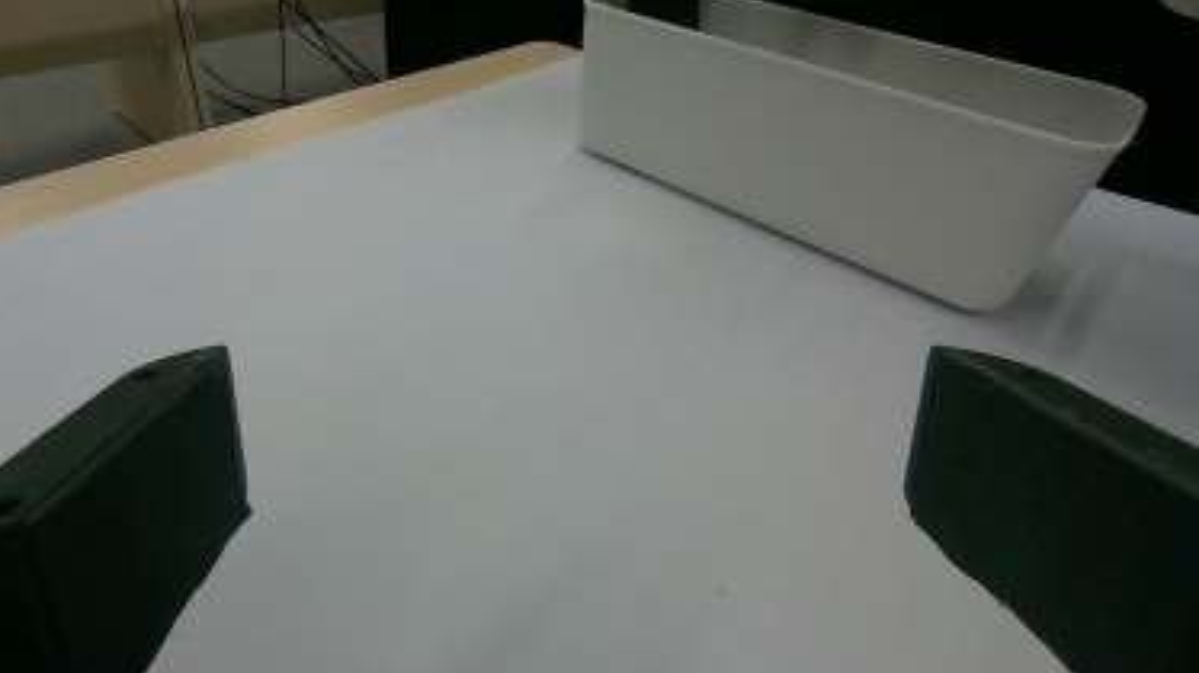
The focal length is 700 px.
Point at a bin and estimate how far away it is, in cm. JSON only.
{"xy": [870, 177], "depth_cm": 34.1}
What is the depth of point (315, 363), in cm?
28.5
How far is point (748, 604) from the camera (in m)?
0.216
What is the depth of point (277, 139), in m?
0.486
